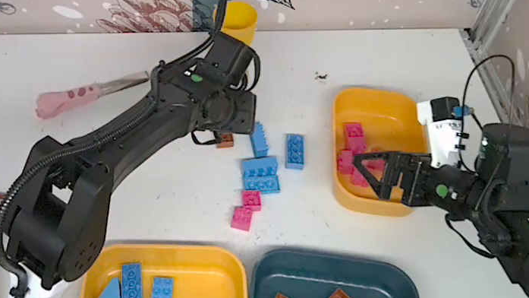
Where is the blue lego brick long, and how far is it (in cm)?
(132, 293), 85.2 cm
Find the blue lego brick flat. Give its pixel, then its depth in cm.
(162, 293), 86.1 cm
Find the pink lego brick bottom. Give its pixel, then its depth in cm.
(240, 219), 94.3 cm
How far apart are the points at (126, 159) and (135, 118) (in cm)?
5.5
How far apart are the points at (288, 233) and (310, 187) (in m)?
0.104
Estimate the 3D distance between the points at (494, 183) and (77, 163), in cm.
46.4
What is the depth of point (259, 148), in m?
1.033
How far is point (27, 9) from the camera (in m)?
1.240
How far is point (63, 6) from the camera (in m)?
1.237
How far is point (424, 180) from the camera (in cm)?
71.9
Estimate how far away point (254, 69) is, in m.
0.802
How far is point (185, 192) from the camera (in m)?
0.994
